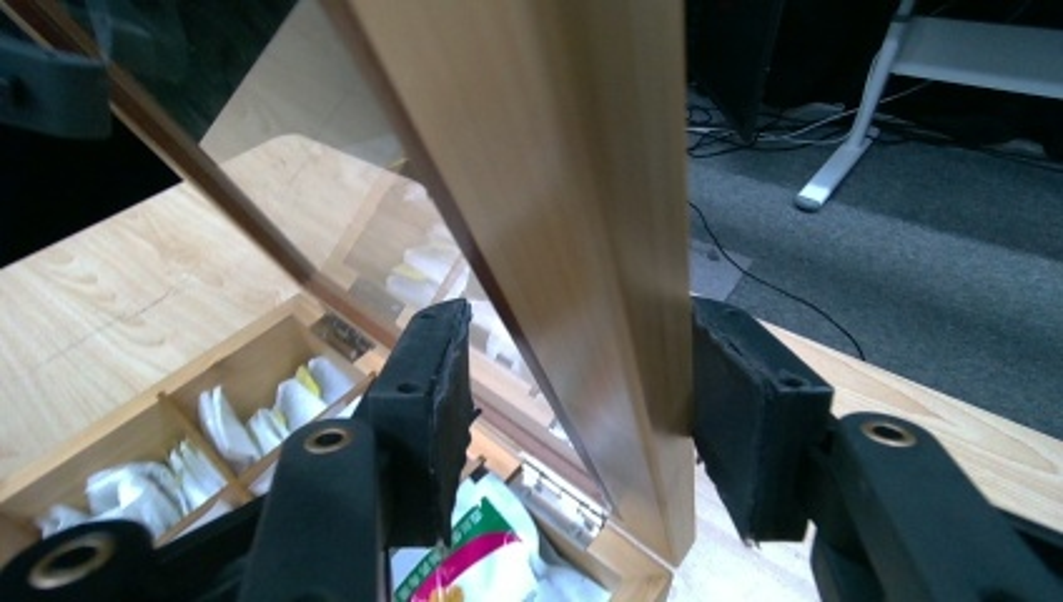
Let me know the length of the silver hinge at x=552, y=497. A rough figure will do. 4 cm.
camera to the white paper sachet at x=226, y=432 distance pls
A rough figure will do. 25 cm.
